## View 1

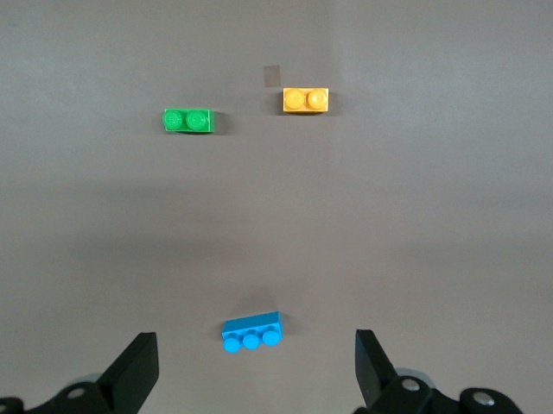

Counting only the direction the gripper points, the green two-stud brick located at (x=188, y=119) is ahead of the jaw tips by 30.8 cm.
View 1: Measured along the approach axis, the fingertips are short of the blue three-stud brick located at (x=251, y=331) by 36.4 cm.
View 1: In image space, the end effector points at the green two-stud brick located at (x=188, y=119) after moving up.
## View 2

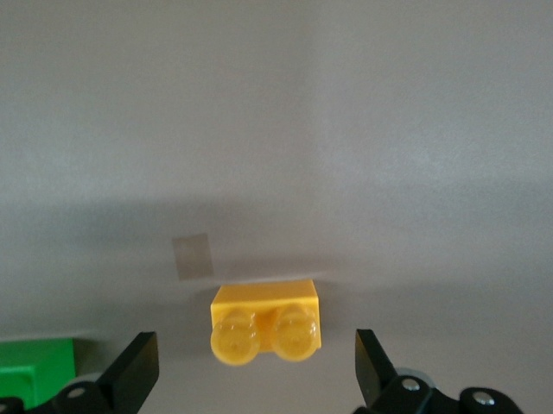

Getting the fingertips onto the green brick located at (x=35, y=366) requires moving 13.5 cm left, 3.3 cm down and 3.0 cm forward.
